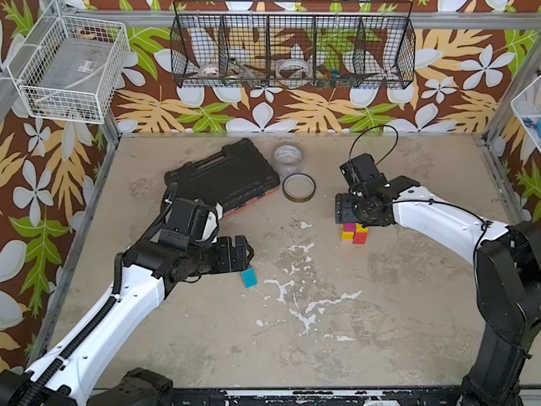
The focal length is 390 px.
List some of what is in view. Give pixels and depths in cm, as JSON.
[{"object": "metal jar lid ring", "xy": [295, 184], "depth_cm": 110.5}]
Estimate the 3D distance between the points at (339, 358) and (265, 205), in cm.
41.6
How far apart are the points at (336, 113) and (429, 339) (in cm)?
65.9
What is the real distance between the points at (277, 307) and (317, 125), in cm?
59.3
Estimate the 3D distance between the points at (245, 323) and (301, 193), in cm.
37.3
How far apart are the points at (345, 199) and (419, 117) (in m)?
0.516
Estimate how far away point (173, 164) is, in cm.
115.4
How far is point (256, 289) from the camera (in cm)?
91.5
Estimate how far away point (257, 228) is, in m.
1.036
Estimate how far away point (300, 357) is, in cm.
82.7
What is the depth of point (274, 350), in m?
0.835
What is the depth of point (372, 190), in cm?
69.7
